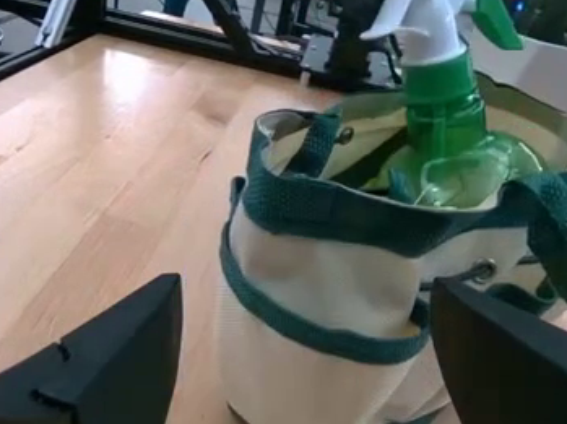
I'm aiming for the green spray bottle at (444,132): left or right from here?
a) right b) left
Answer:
a
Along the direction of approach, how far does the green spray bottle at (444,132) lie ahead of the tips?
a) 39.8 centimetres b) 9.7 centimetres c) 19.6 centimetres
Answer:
b
